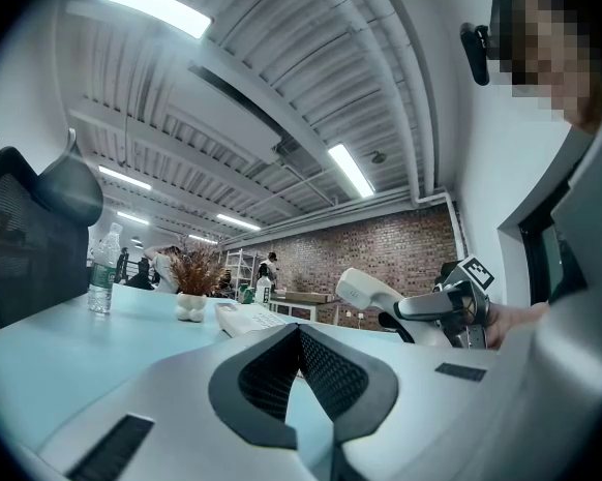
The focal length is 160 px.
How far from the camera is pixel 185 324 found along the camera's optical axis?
13.61 inches

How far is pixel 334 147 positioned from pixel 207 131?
1683mm

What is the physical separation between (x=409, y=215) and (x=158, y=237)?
6.842 m

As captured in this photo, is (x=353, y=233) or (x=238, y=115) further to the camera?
(x=353, y=233)

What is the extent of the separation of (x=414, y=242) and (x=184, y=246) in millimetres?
3553

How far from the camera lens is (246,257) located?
5358 mm

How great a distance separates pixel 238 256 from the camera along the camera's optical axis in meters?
5.387

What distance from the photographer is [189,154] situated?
7.105ft

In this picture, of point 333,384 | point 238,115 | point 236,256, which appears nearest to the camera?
point 333,384

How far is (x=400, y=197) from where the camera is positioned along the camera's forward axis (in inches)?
106.90

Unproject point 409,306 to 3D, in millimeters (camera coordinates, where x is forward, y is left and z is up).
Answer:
(170, -142, -86)

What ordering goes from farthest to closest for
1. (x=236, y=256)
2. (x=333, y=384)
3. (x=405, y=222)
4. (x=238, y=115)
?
(x=236, y=256)
(x=405, y=222)
(x=238, y=115)
(x=333, y=384)

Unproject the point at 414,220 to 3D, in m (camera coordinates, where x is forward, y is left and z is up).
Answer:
(2.854, -2.376, 0.431)

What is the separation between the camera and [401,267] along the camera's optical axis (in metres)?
2.813

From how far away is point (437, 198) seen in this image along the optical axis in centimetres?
223.1

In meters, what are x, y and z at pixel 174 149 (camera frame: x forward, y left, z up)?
(1.952, 2.073, 1.517)

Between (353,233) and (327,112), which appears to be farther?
(353,233)

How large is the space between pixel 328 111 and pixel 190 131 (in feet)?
6.904

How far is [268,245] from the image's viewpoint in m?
5.286

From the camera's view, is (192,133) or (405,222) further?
(405,222)

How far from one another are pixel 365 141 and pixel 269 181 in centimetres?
204.9

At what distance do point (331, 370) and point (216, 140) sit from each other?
260.2 cm

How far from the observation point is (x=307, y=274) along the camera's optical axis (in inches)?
161.59
